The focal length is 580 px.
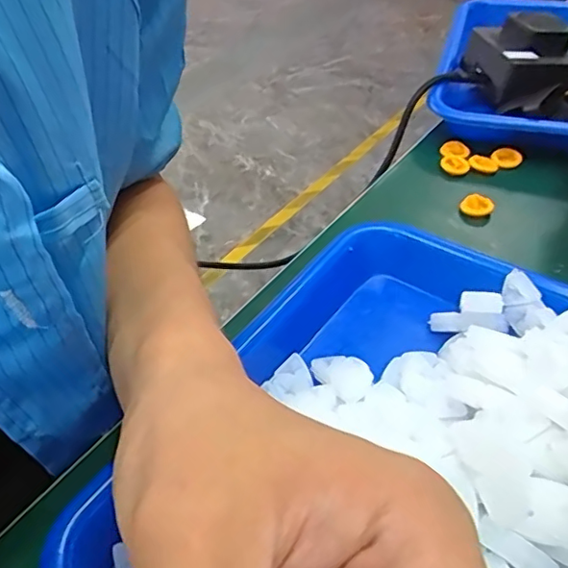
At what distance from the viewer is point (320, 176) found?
1.616 metres

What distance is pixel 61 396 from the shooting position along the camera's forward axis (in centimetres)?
22.1

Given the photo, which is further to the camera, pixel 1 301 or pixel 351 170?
pixel 351 170

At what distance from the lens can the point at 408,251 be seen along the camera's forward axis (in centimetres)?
32.5

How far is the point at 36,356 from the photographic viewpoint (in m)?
0.193

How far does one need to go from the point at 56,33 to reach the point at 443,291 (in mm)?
227

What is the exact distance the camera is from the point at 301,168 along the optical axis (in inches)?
64.39

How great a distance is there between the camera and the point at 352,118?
6.087ft

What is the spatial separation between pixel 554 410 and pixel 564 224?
20.0cm

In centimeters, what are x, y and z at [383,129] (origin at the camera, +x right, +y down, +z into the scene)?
(30.1, -47.2, 179.4)

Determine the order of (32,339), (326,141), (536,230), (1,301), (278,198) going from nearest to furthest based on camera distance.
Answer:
(1,301) → (32,339) → (536,230) → (278,198) → (326,141)

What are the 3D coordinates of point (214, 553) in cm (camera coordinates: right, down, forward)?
(-1.3, 4.9, 10.3)

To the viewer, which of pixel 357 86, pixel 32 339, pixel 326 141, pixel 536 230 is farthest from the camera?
pixel 357 86

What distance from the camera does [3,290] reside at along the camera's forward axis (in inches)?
6.07

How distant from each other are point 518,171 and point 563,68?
0.097 m

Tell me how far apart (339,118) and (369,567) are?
1854mm

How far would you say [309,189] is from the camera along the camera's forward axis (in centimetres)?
156.1

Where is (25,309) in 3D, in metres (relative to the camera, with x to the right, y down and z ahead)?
(-0.077, 0.008, 0.166)

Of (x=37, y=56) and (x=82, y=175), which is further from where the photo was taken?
(x=82, y=175)

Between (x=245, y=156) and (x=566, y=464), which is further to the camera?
(x=245, y=156)

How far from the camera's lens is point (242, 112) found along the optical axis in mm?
1847

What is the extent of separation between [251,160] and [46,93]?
1.504m

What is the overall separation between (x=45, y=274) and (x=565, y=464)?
181 millimetres
